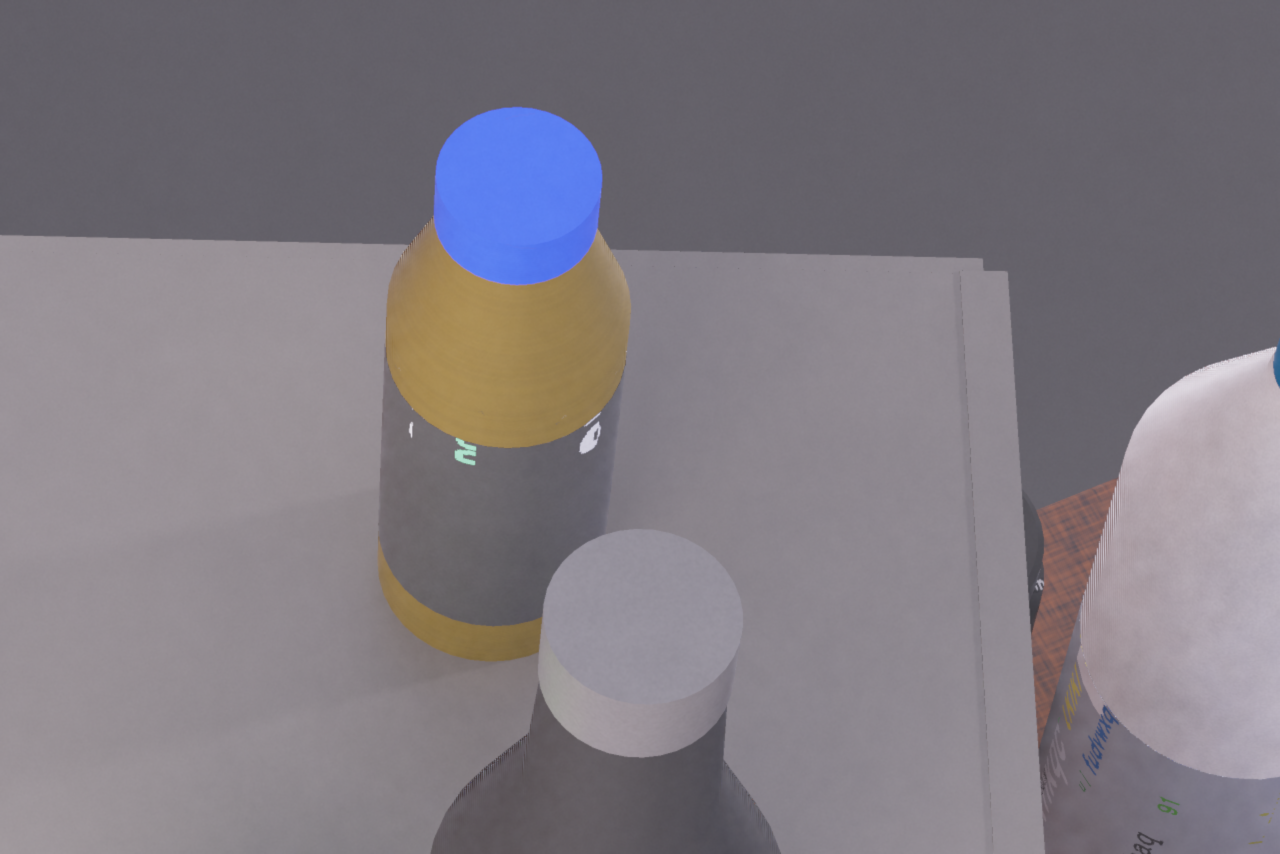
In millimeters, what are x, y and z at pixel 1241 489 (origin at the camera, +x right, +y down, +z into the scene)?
(154, 16, 1235)

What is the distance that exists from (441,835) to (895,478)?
23.2cm

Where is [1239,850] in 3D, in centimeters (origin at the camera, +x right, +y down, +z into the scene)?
(16.8, 11.9, 135.5)

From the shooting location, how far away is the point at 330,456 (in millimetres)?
1002

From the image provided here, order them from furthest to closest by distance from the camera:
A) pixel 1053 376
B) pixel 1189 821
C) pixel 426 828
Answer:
pixel 1053 376
pixel 1189 821
pixel 426 828

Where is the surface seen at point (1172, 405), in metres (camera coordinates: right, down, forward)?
(0.140, -0.006, 1.270)

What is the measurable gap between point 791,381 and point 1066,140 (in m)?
1.356

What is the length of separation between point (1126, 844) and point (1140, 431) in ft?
0.486

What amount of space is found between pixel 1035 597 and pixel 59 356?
43.3cm

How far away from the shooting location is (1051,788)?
1392mm

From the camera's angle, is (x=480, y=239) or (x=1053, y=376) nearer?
(x=480, y=239)

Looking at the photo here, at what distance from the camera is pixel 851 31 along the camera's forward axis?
7.816 ft

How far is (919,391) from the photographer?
3.343 feet

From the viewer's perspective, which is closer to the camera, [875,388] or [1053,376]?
[875,388]

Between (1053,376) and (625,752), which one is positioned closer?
(625,752)

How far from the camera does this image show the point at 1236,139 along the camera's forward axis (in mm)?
2363

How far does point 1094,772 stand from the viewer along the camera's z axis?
1.354 metres

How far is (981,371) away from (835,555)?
0.183 feet

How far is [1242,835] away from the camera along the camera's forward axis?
1.346 meters

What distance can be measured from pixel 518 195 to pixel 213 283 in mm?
169

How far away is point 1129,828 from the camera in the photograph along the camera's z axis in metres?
1.359

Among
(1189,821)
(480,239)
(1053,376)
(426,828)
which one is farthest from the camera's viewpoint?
(1053,376)

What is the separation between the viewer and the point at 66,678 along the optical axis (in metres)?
0.971
